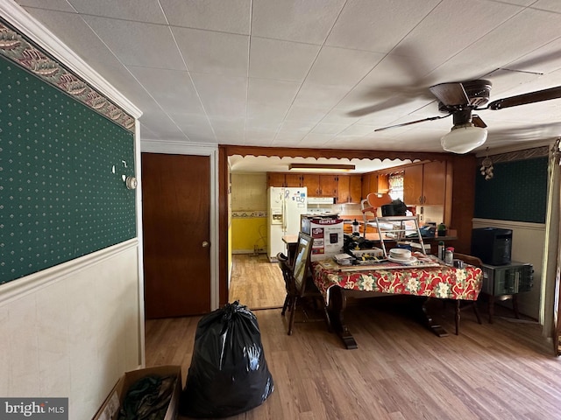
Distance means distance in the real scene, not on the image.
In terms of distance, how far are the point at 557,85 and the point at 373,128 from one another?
1.11 metres

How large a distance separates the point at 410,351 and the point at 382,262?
32.7 inches

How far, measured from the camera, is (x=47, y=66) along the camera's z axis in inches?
38.1

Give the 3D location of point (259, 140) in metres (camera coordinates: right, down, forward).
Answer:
(-0.25, -0.80, 2.72)

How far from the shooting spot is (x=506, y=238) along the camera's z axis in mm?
2748

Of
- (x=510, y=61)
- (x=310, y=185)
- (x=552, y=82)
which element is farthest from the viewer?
(x=310, y=185)

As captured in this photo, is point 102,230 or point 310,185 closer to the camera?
point 102,230

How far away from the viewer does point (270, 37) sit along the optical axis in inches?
38.2

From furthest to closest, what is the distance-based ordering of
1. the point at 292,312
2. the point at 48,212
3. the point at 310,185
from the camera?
1. the point at 310,185
2. the point at 292,312
3. the point at 48,212

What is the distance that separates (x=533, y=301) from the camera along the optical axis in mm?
2818

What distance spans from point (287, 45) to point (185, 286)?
2.72 meters

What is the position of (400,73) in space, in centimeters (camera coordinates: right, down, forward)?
(63, -72, 124)

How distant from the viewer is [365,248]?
276 cm

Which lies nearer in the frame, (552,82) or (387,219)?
(552,82)

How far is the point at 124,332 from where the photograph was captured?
1595mm

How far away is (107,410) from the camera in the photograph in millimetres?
1338

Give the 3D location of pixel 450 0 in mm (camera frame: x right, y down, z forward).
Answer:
(575, -708, 794)

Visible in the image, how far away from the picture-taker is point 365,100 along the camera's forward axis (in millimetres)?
1573

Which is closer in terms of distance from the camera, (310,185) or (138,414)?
(138,414)

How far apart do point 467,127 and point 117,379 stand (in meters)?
2.66

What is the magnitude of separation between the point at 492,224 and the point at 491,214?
13cm

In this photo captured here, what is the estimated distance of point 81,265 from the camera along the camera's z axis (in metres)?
1.14

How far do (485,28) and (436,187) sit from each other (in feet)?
9.95
